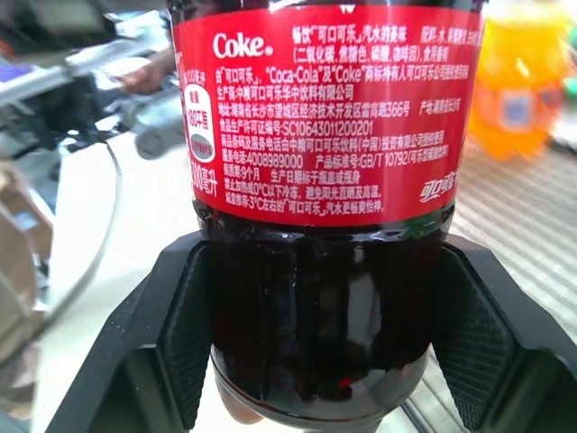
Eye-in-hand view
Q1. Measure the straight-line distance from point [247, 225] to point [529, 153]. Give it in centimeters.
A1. roughly 34.3 centimeters

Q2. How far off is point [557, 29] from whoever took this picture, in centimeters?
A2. roughly 25.8 centimeters

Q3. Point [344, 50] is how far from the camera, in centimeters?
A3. roughly 5.2 centimeters

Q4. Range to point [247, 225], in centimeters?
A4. roughly 6.4 centimeters

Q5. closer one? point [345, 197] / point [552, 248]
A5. point [345, 197]

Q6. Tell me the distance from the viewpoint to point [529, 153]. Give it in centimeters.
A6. roughly 31.7 centimeters

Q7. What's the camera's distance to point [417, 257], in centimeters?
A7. roughly 6.6 centimeters

